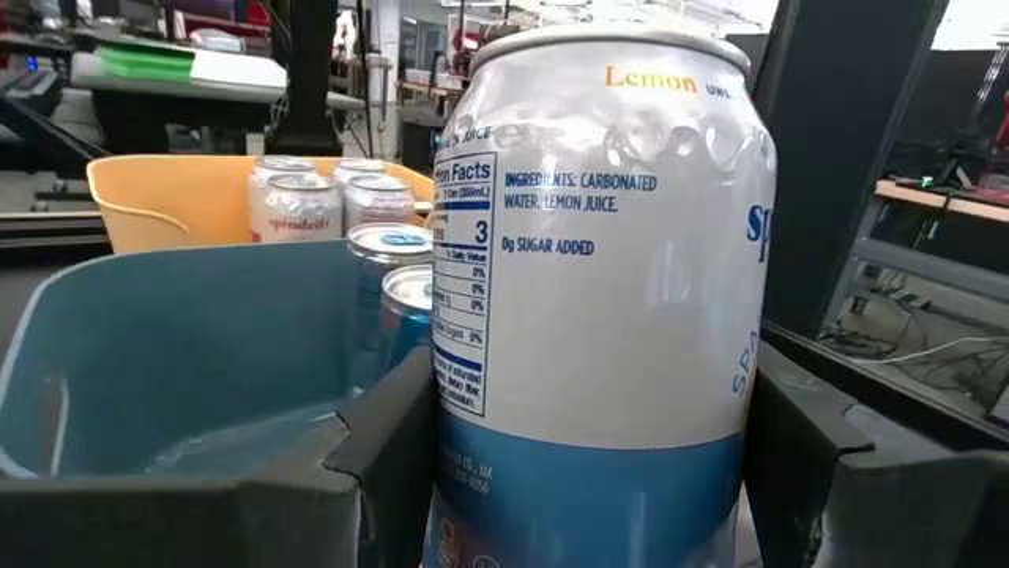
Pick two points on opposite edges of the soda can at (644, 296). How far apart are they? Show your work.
Physical size ~ 5.3 cm
Endpoints: (435, 291), (761, 300)
Size in pixels = sqrt((761 - 435)**2 + (300 - 291)**2) = 326 px
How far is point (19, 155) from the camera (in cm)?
73.7
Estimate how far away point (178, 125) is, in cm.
86.7
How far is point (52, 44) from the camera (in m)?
2.630
